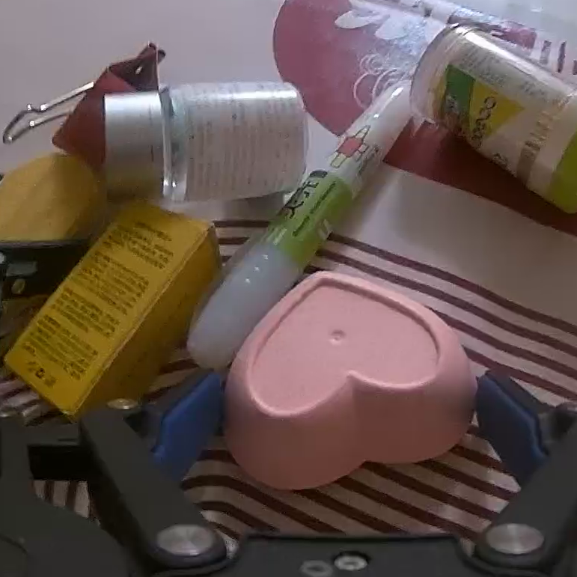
What's the actual width across the pink heart-shaped dish?
1) 0.124 metres
2) 0.182 metres
3) 0.084 metres
4) 0.058 metres
4) 0.058 metres
Estimate how far from the lens the yellow box is.
1) 0.142 metres
2) 0.097 metres
1) 0.142 metres
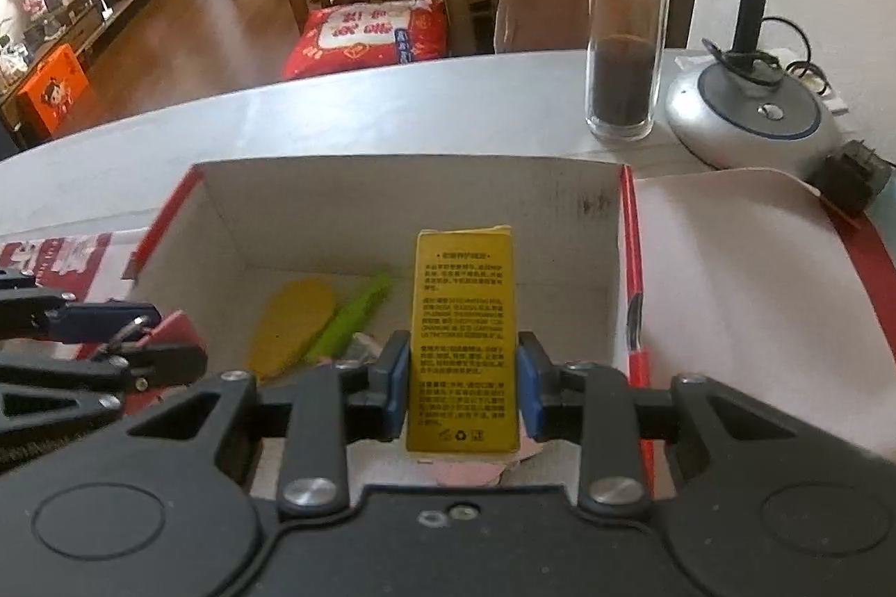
What's the actual width across the yellow block at 462,329?
1) 0.026 metres
2) 0.051 metres
1) 0.026 metres
Estimate how far from the lens the yellow block at 462,329 is.
1) 0.222 metres
2) 0.392 metres
3) 0.126 metres
3) 0.126 metres
